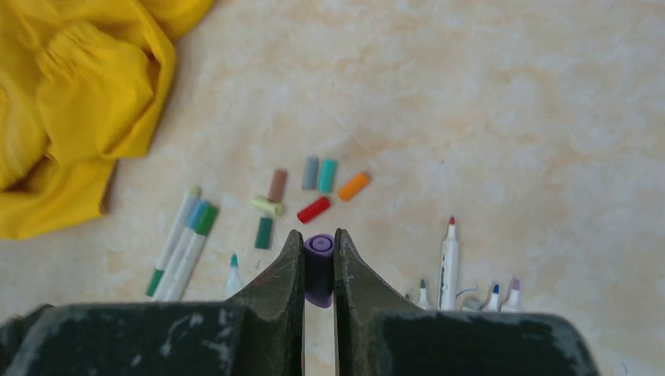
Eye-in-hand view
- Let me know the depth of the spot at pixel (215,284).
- 340 millimetres.
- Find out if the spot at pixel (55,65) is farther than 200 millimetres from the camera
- Yep.
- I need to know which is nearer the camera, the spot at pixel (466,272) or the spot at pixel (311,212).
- The spot at pixel (466,272).
